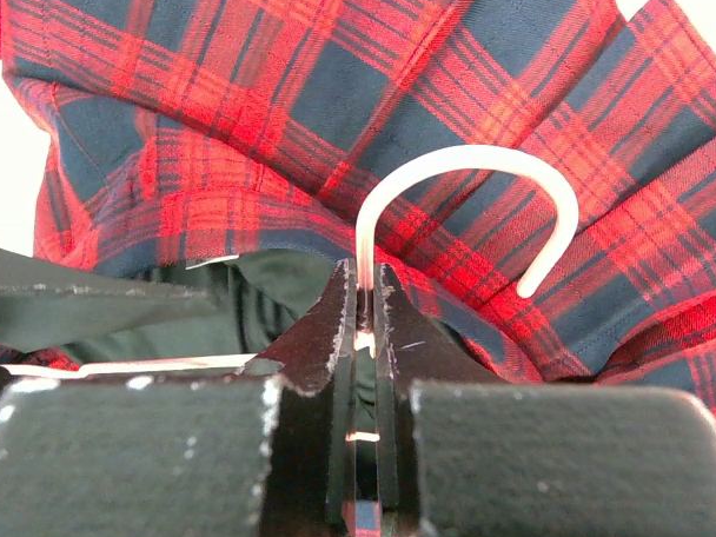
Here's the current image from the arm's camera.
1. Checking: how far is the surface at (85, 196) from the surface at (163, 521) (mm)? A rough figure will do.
approximately 303 millimeters
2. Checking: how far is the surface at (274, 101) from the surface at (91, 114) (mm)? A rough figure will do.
approximately 115 millimeters
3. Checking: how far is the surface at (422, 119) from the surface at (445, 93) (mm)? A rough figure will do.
approximately 20 millimeters
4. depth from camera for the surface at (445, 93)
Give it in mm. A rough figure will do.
approximately 262 millimeters
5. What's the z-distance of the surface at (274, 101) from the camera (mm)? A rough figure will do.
approximately 281 millimeters
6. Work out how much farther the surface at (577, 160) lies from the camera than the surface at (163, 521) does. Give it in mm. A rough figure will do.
approximately 218 millimeters
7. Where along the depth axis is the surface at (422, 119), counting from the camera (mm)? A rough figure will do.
approximately 271 millimeters
